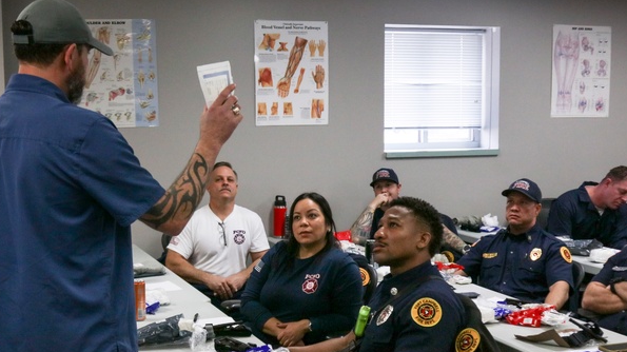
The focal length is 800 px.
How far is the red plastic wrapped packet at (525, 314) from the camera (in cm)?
304.7
